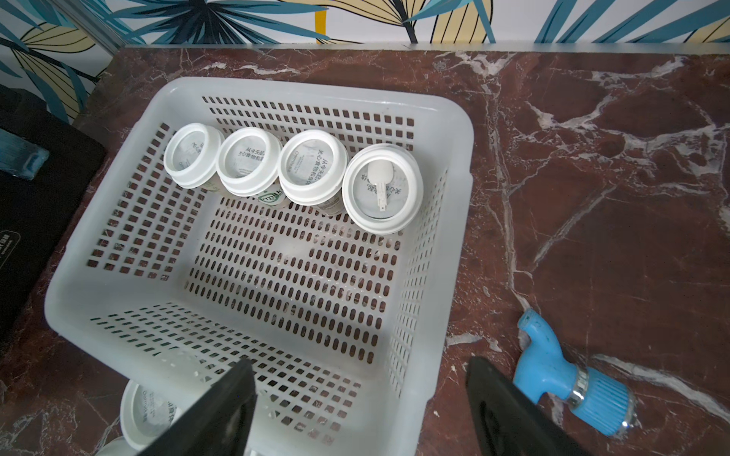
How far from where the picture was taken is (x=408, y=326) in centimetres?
19.2

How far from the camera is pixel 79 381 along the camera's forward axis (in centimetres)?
32.7

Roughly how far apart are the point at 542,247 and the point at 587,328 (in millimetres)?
75

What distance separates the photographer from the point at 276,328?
0.940 ft

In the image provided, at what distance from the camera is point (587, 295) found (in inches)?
9.39

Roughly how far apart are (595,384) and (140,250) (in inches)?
17.77

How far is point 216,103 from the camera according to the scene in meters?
0.297

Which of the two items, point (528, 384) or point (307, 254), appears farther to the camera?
point (307, 254)

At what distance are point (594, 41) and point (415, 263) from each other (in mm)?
375

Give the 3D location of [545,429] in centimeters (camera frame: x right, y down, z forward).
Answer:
(4.5, 4.6, 6.1)

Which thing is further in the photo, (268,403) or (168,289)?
(168,289)

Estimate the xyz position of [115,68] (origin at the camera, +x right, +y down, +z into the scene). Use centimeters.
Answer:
(-50.0, -29.8, 52.6)

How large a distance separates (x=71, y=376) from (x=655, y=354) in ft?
2.098

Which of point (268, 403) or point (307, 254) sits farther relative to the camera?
point (307, 254)

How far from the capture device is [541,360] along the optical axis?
0.213m

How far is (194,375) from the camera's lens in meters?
0.201

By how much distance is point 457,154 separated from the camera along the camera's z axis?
0.631 ft

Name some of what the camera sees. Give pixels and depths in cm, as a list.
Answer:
- basket [316, 88]: 24.3 cm
- blue nozzle [546, 367]: 21.0 cm
